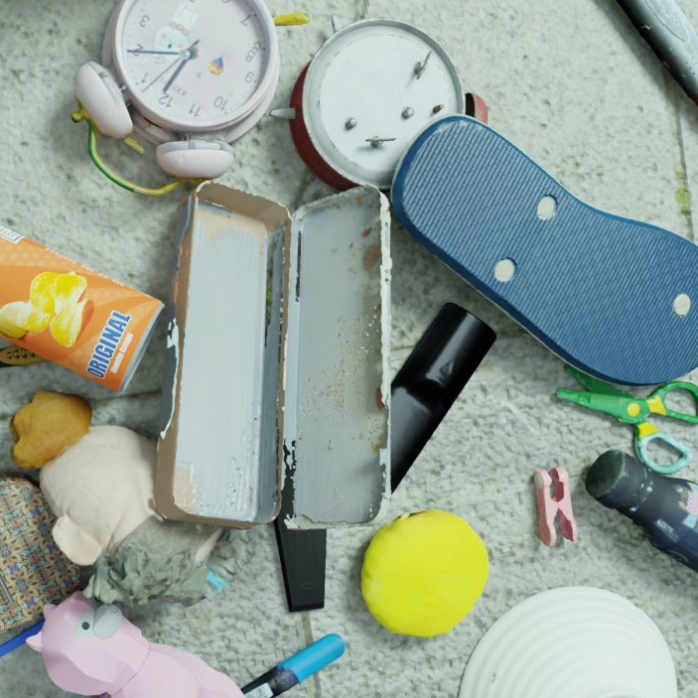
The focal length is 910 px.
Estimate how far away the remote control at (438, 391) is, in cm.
64.5
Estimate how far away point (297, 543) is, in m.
0.64
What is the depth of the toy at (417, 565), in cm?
64.3
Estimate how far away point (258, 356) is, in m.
0.51
